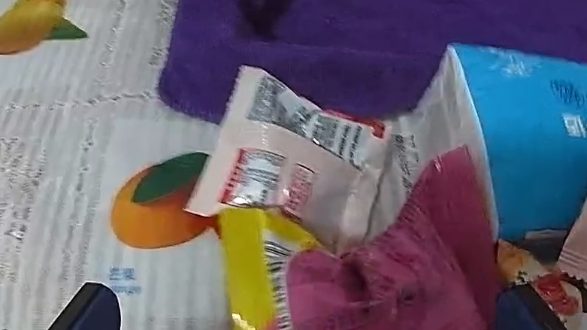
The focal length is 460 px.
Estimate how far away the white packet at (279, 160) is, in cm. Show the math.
True size ≈ 7.3 cm
Opposite edges: (217, 137), (375, 198)
Size in the image = √((375 - 217)² + (198 - 137)²) = 169 px
Depth = focal length · true size / size in the image = 460 · 7.3 / 169 = 19.9 cm
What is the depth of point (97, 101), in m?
0.22
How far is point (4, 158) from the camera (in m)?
0.19
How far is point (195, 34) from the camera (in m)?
0.21
